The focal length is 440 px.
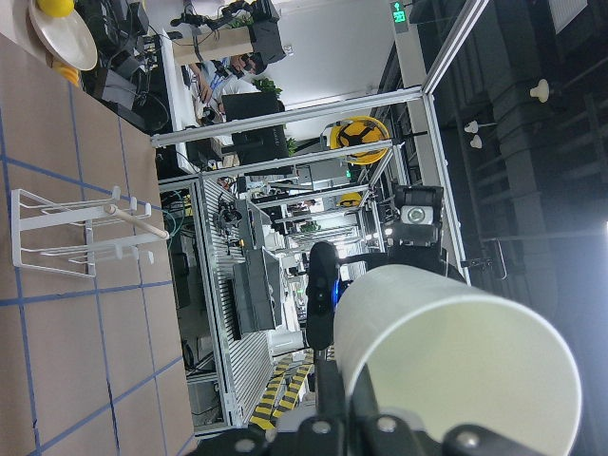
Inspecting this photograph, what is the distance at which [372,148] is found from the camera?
1.987 meters

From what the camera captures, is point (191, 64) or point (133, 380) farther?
point (191, 64)

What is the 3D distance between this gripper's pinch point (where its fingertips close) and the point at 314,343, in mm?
198

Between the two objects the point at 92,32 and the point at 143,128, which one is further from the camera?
the point at 143,128

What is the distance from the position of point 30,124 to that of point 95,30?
48.7 cm

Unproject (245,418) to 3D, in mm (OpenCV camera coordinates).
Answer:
(-291, 899, 2098)

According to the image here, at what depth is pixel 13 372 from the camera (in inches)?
26.47

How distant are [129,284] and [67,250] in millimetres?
293

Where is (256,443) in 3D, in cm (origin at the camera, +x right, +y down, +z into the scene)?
(-1.2, 5.1, 10.5)

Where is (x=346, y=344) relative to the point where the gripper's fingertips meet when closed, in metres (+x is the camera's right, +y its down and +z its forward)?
(0.002, -0.015, 0.001)

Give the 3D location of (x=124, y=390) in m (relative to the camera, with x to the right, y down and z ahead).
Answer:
(-0.414, 0.367, 1.003)

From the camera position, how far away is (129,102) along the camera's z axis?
1313 mm

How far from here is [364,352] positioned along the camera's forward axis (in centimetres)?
13.8

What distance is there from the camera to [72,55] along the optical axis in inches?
42.82

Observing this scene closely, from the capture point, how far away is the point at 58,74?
94.9cm

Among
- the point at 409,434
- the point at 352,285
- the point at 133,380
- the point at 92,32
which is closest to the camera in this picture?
the point at 409,434

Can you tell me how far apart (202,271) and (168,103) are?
76.6 cm

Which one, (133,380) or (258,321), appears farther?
(258,321)

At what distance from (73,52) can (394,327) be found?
4.011 feet

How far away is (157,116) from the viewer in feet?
4.744

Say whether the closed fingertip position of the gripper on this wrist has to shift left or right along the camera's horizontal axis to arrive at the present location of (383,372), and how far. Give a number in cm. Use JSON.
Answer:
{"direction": "right", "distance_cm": 2.4}

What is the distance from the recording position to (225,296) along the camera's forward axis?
6.985ft

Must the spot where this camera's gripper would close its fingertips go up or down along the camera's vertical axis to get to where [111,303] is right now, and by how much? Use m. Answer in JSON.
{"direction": "down", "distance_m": 0.112}

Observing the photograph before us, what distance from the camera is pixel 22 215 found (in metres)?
0.755

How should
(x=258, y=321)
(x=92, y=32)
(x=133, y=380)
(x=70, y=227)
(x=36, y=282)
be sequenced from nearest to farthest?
(x=36, y=282), (x=70, y=227), (x=133, y=380), (x=92, y=32), (x=258, y=321)

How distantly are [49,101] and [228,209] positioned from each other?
1501 millimetres

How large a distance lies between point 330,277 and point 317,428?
0.241 m
